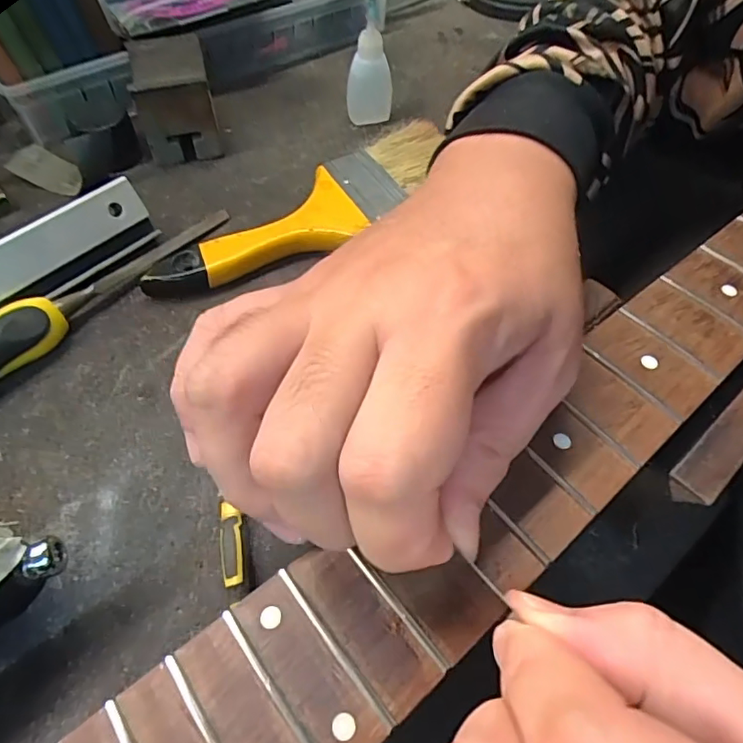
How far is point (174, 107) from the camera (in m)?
0.350
